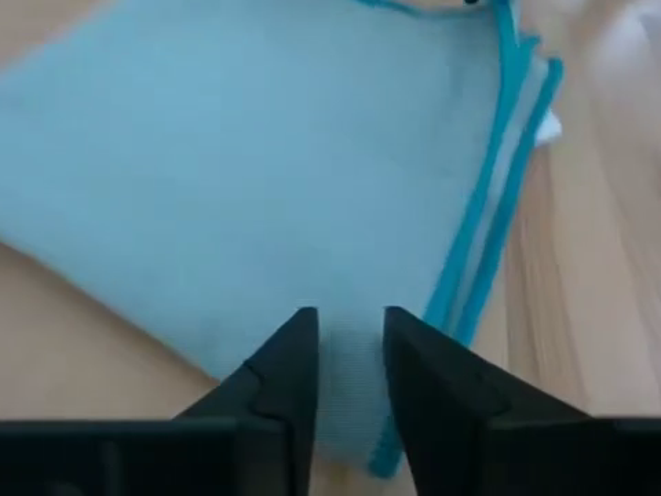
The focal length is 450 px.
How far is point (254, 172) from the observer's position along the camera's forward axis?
15.2cm

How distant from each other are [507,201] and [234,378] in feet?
0.429

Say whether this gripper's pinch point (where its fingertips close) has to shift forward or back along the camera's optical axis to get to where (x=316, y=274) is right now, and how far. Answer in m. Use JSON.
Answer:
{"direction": "forward", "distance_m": 0.024}

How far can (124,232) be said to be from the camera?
131 mm

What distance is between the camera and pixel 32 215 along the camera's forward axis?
0.415 ft

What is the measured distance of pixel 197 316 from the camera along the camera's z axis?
0.395 feet

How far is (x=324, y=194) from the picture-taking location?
15.2cm

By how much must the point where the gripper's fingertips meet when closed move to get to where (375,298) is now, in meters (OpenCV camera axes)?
(0.008, -0.005, 0.024)

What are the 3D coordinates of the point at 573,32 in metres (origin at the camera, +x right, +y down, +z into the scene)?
(0.136, -0.121, 0.254)

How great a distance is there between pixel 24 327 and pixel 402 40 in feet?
0.622

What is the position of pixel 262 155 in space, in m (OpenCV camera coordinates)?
(-0.024, -0.033, 0.157)

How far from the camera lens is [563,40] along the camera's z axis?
0.247 m

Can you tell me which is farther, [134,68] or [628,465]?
[134,68]

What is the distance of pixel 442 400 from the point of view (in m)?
0.070

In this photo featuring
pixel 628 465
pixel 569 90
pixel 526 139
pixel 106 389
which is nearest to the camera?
pixel 628 465

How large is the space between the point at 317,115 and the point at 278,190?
0.136 feet

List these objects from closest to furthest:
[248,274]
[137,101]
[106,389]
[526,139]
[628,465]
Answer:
1. [628,465]
2. [106,389]
3. [248,274]
4. [137,101]
5. [526,139]

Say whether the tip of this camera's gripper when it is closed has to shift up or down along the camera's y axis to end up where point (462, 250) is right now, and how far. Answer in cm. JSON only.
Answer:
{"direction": "up", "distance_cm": 1.9}

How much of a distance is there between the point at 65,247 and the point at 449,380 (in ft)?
0.363

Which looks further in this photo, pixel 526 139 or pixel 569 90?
pixel 569 90

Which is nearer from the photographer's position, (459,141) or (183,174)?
(183,174)

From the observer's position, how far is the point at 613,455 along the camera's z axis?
0.121ft

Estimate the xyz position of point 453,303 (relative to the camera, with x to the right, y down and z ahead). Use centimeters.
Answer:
(3.8, 1.7, 13.8)

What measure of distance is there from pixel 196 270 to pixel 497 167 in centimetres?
11.9

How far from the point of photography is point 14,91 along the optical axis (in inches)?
6.00

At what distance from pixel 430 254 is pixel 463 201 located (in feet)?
0.092

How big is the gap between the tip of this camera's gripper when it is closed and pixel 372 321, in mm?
20
